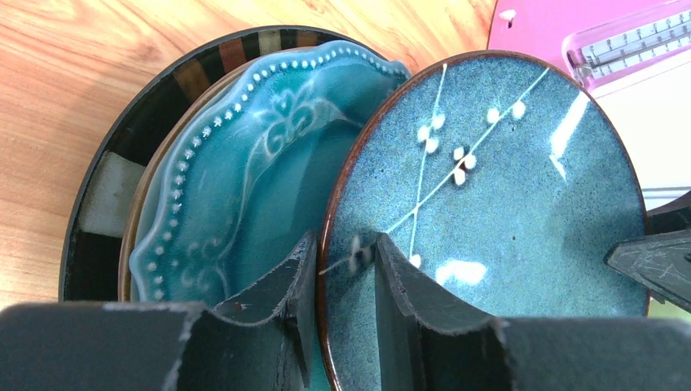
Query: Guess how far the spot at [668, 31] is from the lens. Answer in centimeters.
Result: The spot at [668, 31] sits 26.4 cm from the camera.
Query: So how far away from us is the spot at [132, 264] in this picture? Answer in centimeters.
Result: In this image, the depth of the spot at [132, 264] is roughly 9.8 cm.
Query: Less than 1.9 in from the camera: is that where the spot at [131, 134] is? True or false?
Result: False.
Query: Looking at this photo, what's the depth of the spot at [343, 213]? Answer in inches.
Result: The spot at [343, 213] has a depth from the camera of 5.2 in.
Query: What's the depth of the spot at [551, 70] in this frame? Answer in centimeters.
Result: From where the picture was taken, the spot at [551, 70] is about 17.5 cm away.
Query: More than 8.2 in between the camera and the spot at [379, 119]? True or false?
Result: False.
